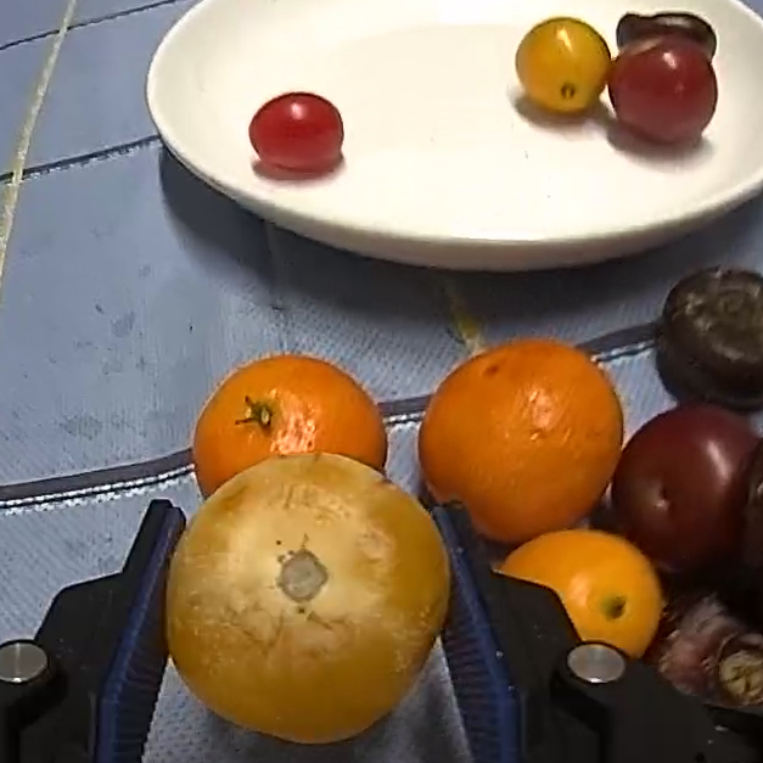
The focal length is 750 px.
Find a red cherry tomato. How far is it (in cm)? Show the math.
Position in the image: (297, 128)
Edge pixels: (250, 133), (342, 133)
Size in pixels = 342 - 250 = 92 px
Real size: about 3.1 cm
Depth = focal length * real size / size in pixels = 750 * 3.1 / 92 = 25.3 cm
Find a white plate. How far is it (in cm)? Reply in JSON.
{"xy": [405, 28], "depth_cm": 32.9}
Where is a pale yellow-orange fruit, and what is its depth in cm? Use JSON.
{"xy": [310, 572], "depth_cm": 9.4}
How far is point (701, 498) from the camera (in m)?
0.14
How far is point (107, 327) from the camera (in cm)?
23.8
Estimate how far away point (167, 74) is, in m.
0.27
